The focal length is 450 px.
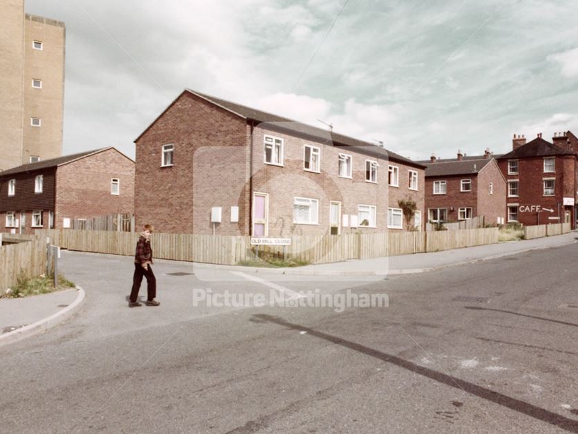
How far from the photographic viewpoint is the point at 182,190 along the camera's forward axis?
1021 inches

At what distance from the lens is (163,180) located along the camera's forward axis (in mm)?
27295

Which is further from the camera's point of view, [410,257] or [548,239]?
[548,239]

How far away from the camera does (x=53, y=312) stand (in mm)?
9214

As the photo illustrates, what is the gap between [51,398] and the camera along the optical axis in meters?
4.76

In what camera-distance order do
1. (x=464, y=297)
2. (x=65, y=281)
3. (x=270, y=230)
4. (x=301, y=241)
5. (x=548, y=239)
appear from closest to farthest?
(x=464, y=297)
(x=65, y=281)
(x=301, y=241)
(x=270, y=230)
(x=548, y=239)

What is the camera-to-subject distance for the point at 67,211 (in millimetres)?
35975

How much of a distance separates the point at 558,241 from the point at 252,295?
3057cm

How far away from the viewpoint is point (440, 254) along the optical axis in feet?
79.4

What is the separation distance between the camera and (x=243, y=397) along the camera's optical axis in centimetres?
467

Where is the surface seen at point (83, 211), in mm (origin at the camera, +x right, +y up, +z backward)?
(-16897, 465, -37159)

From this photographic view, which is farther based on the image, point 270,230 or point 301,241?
point 270,230

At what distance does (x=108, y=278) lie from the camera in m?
15.6

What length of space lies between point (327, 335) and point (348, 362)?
1.56 meters

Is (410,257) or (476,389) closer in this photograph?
(476,389)

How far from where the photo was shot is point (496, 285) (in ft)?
42.9

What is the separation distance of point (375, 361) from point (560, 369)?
7.33 ft

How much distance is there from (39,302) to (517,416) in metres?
9.86

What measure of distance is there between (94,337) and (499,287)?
10.5m

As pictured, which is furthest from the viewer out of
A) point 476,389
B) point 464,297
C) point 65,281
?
point 65,281

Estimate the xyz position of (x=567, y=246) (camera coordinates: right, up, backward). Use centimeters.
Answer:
(1768, -190, -2856)

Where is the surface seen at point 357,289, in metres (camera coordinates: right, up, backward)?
(1.98, -2.07, -12.92)

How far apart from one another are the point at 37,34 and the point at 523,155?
62521mm
